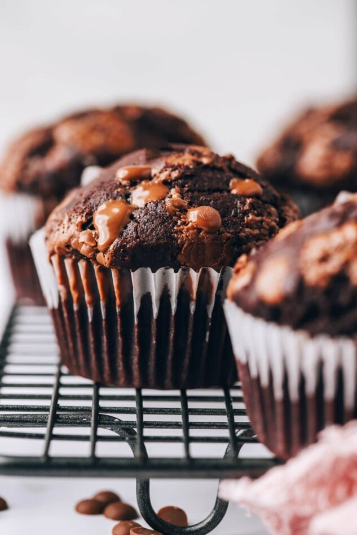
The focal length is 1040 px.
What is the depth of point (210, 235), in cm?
29.6
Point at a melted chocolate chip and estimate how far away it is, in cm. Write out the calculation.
Position in the image: (111, 221)
Edges: (98, 248), (123, 199)
Size in pixels = √((123 − 98)² + (248 − 199)²) = 55 px
Physical size ≈ 1.6 cm
Distance = focal length × physical size / size in pixels = 1040 × 1.6 / 55 = 30.3 cm
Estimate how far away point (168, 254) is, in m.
0.295
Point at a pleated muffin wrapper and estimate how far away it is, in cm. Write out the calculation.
Position in the image: (139, 322)
Edges: (44, 291), (232, 354)
Size in pixels = √((232 − 44)² + (354 − 291)²) = 198 px
Physical size ≈ 5.9 cm
Distance = focal length × physical size / size in pixels = 1040 × 5.9 / 198 = 31.0 cm
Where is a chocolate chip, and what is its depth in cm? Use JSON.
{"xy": [120, 511], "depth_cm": 30.3}
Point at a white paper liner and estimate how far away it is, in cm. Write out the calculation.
Position in the image: (137, 279)
Edges: (36, 268), (224, 292)
Size in pixels = √((224 − 36)² + (292 − 268)²) = 190 px
Physical size ≈ 5.5 cm
Distance = focal length × physical size / size in pixels = 1040 × 5.5 / 190 = 30.1 cm
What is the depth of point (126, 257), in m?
0.295
